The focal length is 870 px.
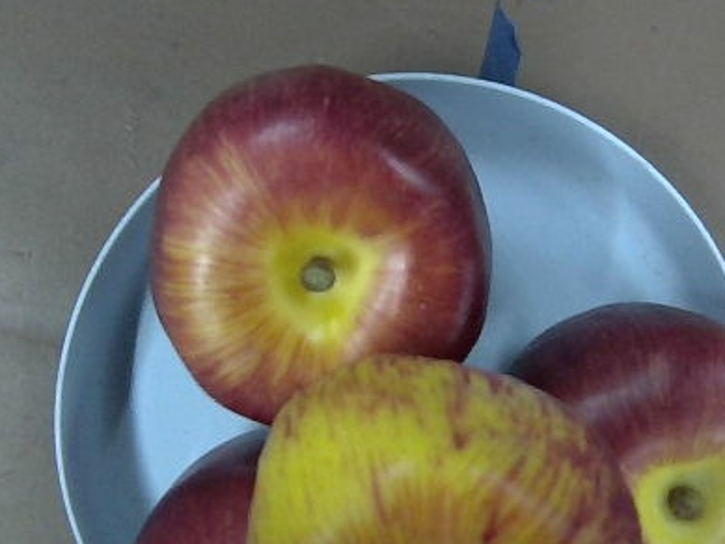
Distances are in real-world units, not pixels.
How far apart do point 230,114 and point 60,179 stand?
3.33 inches

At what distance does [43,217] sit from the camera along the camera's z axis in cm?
23.7

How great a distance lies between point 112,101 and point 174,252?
0.267ft

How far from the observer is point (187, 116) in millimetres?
234

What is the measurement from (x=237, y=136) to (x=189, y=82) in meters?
0.07

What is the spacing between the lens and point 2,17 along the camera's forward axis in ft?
0.76

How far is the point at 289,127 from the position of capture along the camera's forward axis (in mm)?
167

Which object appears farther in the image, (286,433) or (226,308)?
(226,308)

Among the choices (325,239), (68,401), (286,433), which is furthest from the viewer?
(68,401)

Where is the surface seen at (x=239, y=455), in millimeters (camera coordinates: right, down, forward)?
(-28, 42, 201)

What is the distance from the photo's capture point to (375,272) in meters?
0.17

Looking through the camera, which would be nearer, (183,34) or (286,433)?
(286,433)

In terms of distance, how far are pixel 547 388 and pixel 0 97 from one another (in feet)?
0.53

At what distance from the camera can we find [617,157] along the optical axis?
21.5 cm

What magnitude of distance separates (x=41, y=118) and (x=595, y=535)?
0.18 meters

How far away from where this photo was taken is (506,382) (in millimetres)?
131

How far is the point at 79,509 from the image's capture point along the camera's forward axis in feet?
0.73

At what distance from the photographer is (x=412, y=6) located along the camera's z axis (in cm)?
23.1

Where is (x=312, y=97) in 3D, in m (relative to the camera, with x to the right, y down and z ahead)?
(-0.010, -0.034, 0.171)

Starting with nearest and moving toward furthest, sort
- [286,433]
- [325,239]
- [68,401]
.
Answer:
[286,433], [325,239], [68,401]

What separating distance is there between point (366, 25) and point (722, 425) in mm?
135

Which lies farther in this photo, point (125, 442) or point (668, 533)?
point (125, 442)

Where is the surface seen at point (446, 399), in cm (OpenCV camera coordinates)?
(1.2, 1.8, 12.3)
